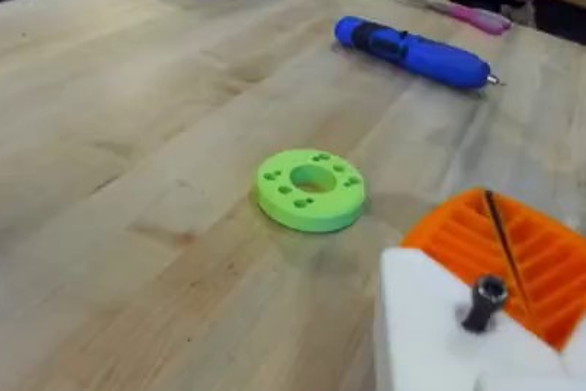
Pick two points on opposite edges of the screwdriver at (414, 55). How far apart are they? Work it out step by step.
Physical size ≈ 4.5 cm
Edge pixels: (409, 72), (421, 36)
Size in pixels = √((421 − 409)² + (72 − 36)²) = 38 px
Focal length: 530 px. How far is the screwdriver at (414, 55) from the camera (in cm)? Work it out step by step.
Distance = focal length × physical size ÷ size in pixels = 530 × 4.5 ÷ 38 = 62.8 cm
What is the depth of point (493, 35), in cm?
85.5
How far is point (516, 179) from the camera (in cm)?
52.1
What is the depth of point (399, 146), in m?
0.527
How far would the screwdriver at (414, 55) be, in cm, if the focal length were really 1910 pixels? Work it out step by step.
Distance = focal length × physical size ÷ size in pixels = 1910 × 4.5 ÷ 38 = 226.2 cm
